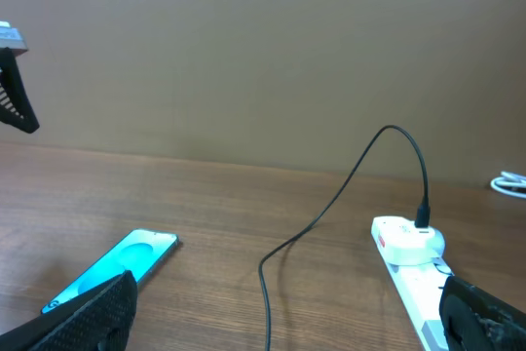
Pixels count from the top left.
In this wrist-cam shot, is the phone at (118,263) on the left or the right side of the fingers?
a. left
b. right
a.
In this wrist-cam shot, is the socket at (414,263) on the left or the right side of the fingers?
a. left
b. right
b.
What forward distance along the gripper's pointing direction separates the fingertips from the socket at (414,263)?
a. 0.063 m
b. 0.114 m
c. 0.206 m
c.
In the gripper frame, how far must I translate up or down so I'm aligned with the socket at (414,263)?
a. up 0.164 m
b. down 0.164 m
b.
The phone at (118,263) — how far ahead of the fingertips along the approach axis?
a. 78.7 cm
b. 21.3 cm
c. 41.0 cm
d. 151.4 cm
b.
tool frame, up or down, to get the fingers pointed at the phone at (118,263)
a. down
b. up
a.
